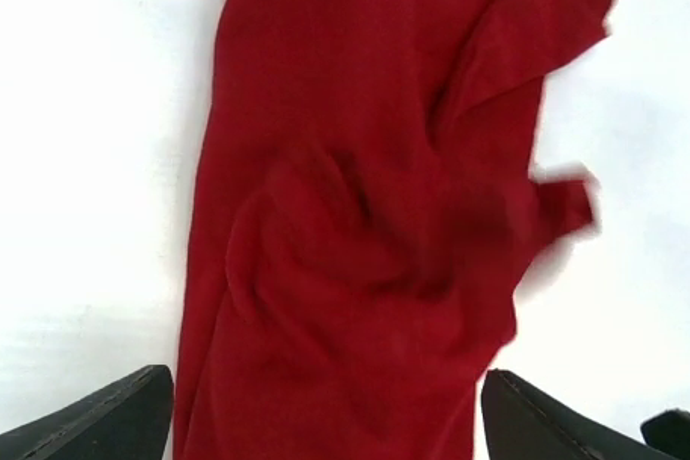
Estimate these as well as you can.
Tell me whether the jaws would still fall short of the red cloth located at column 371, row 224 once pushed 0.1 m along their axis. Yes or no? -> No
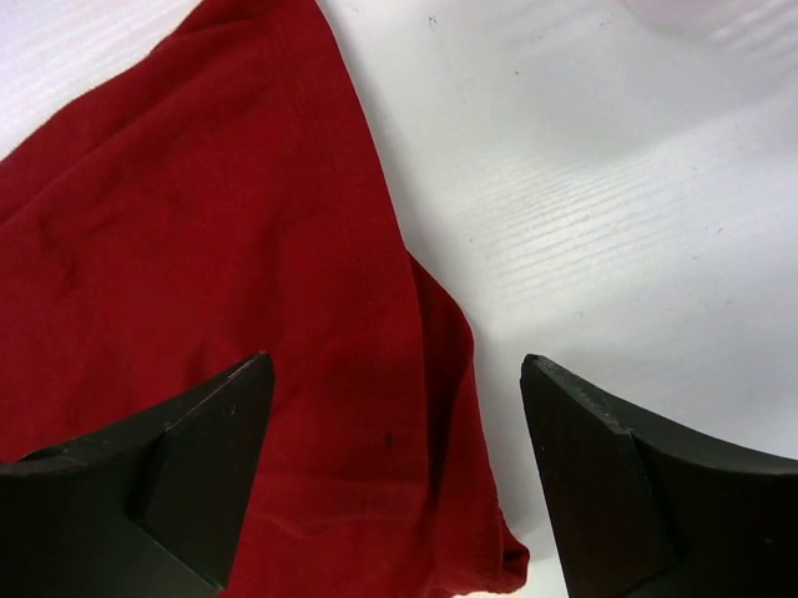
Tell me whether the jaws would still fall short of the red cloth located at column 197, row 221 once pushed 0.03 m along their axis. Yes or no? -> Yes
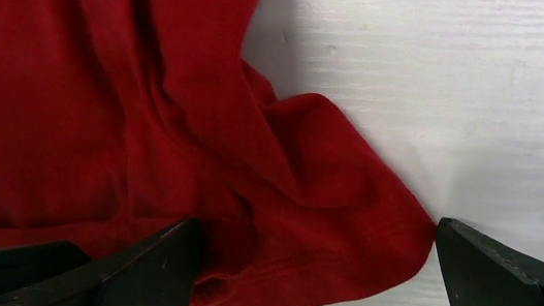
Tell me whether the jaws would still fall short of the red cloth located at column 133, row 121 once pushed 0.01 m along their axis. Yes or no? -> Yes
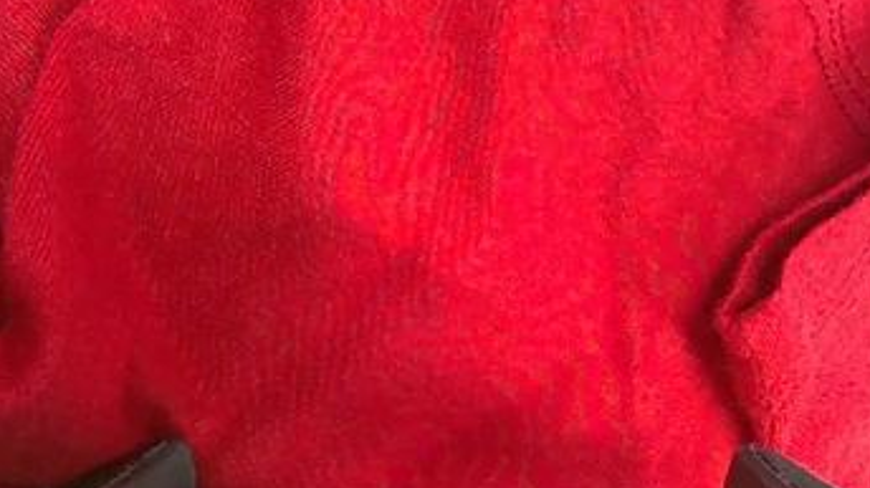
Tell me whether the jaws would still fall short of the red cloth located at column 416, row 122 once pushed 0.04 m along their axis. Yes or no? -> No
